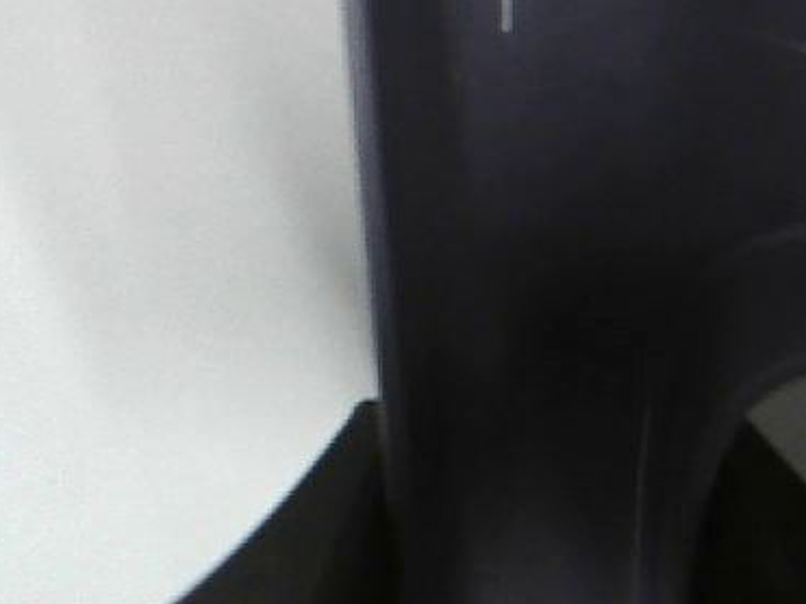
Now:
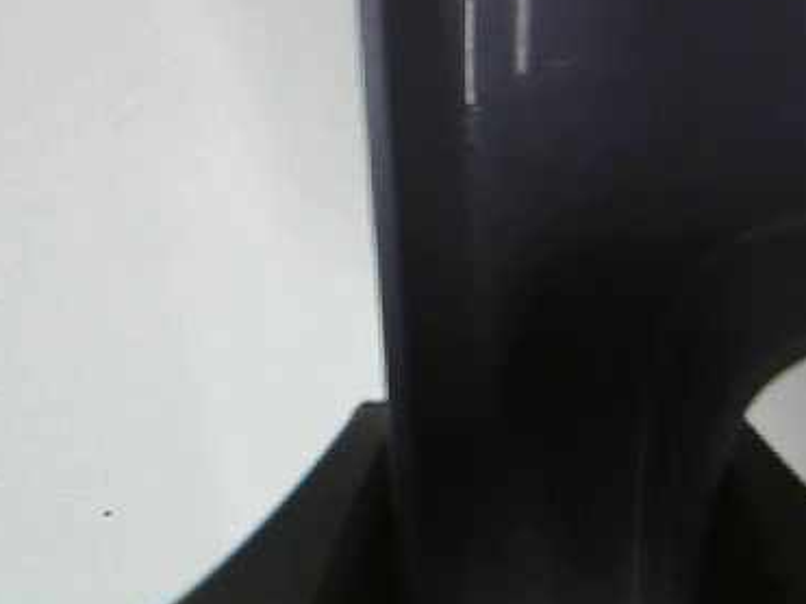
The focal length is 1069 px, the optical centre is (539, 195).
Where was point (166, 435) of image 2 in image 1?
out of view
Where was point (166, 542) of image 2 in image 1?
out of view
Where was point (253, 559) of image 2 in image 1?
on the gripper
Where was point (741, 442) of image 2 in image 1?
on the gripper
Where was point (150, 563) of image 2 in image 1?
out of view
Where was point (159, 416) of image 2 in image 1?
out of view
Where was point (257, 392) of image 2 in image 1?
out of view
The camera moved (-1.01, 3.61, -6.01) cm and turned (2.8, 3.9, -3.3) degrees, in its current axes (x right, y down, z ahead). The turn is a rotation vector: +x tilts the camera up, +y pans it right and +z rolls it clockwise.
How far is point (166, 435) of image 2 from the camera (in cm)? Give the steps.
Same point in image 1: out of view, so can't triangulate
Estimated depth ≈ 21.5 cm
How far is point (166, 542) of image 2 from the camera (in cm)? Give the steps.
Same point in image 1: out of view, so can't triangulate
Estimated depth ≈ 22.2 cm
